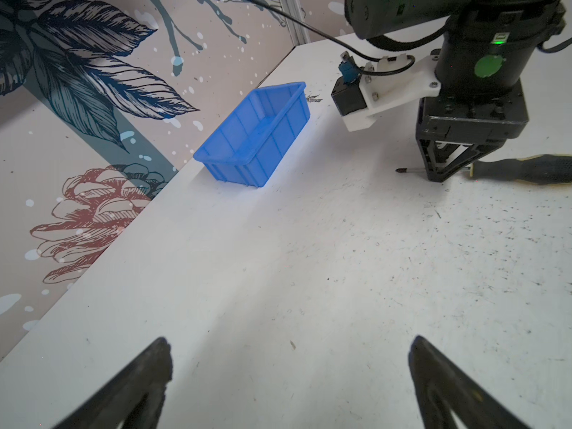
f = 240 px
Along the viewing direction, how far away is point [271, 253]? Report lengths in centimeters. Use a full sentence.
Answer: From where the picture was taken, point [271, 253] is about 30.2 centimeters away.
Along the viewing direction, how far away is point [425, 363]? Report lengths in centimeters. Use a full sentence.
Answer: From where the picture was taken, point [425, 363] is about 8.4 centimeters away.
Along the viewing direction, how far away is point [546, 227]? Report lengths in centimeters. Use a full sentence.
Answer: From where the picture was taken, point [546, 227] is about 20.3 centimeters away.
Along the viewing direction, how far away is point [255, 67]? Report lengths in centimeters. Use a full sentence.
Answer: From where the picture was taken, point [255, 67] is about 69.6 centimeters away.
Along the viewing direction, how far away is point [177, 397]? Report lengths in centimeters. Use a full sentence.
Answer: From where the picture was taken, point [177, 397] is about 24.1 centimeters away.
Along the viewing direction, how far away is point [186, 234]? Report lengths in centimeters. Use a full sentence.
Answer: From where the picture was taken, point [186, 234] is about 39.2 centimeters away.
